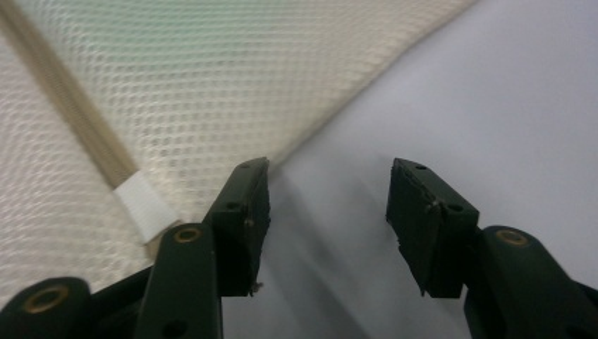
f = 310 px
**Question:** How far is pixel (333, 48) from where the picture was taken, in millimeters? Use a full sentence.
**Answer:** Measured from the camera, pixel (333, 48) is 150 millimeters away.

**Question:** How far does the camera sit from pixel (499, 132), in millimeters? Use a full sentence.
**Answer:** The depth of pixel (499, 132) is 135 millimeters.

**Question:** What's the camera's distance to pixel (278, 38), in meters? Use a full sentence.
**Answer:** Relative to the camera, pixel (278, 38) sits at a depth of 0.152 meters.

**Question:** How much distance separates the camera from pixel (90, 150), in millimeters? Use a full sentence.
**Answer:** From the lens, pixel (90, 150) is about 131 millimeters away.

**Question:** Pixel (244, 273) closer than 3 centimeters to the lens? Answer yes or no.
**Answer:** No.

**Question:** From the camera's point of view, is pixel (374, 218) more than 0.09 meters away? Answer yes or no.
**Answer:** Yes.

